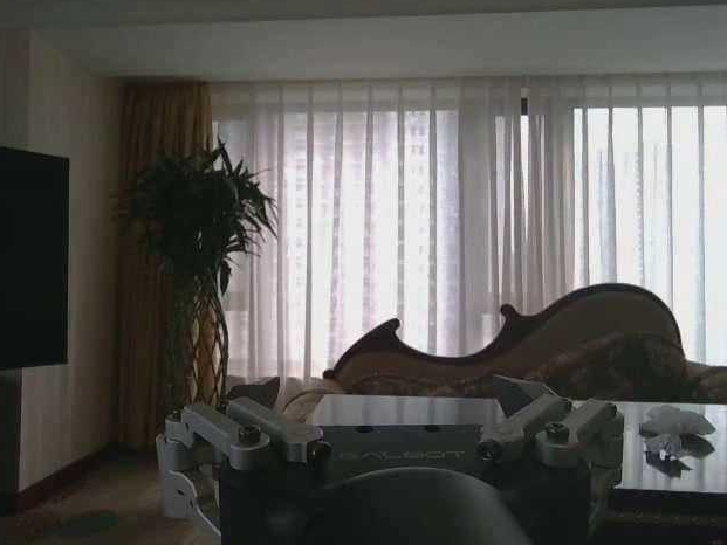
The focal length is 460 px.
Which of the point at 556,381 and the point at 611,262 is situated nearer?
the point at 556,381

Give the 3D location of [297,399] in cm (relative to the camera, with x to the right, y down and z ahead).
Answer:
(-26.3, 51.0, 184.2)

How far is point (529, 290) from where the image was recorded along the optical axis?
2803 millimetres

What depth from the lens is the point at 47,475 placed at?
2269 mm

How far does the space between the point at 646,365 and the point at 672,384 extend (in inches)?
4.49

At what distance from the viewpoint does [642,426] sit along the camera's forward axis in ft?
2.633

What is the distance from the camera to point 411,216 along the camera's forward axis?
2.855 metres

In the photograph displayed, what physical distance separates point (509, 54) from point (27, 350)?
2.690 metres

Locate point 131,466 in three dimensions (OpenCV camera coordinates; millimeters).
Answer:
(-1333, 1114, 2613)

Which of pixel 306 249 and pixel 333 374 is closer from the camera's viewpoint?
pixel 333 374

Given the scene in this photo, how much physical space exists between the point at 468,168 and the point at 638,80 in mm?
1169

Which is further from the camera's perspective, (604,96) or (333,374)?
(604,96)

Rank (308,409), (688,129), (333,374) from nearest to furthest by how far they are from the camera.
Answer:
(308,409), (333,374), (688,129)

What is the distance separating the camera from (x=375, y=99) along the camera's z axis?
289.2 cm

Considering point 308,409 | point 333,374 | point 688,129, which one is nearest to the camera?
point 308,409

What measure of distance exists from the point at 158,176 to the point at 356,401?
1.594 metres

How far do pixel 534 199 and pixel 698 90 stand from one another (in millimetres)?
1177

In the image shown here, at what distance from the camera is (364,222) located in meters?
2.871

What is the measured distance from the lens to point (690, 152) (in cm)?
277.5

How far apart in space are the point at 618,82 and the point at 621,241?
98.0 cm

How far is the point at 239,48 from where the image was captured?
231.8 centimetres

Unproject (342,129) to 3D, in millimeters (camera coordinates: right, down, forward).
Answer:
(-132, -897, 2896)

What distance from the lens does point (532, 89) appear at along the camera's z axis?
2.858m
